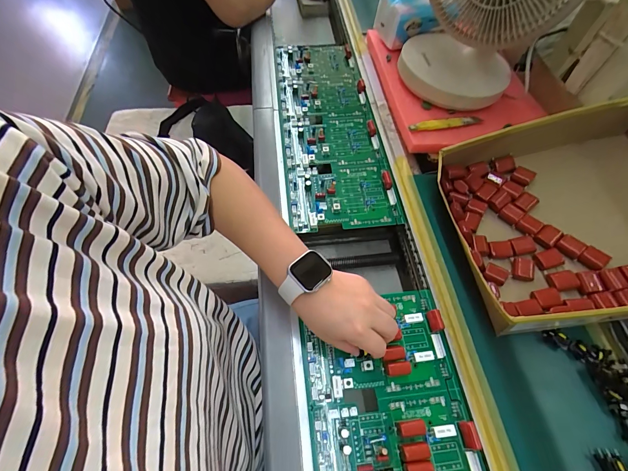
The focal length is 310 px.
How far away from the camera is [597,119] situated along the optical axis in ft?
1.375

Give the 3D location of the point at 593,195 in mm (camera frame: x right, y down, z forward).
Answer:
(463, -67, 513)

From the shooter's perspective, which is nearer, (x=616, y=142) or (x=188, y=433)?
(x=188, y=433)

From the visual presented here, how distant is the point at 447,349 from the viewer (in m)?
0.376

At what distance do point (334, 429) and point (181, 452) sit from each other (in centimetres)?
16.8

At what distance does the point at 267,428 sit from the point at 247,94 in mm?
784

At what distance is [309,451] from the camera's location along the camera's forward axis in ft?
1.056

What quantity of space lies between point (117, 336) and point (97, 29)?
253.8 centimetres

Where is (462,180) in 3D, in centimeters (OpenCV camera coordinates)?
(22.2, -8.3, 46.4)

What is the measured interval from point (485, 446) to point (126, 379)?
345 millimetres

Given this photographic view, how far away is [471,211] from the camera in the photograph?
0.451 m

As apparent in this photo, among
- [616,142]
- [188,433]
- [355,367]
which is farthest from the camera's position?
[616,142]

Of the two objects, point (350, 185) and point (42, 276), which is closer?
point (42, 276)

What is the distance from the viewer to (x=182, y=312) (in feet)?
0.881

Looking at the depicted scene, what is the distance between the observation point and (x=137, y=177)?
27.7cm

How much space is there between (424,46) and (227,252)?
1.818ft

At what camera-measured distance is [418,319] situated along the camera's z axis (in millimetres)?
389

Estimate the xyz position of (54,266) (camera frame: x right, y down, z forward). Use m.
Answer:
(-0.163, 0.019, 0.195)

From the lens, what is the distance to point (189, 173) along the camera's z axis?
1.071 ft

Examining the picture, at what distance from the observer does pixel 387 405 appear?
34.8 centimetres

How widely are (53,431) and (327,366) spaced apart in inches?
10.07

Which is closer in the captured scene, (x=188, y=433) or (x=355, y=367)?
(x=188, y=433)

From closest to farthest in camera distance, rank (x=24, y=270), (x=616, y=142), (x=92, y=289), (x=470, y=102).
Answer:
(x=24, y=270) → (x=92, y=289) → (x=616, y=142) → (x=470, y=102)
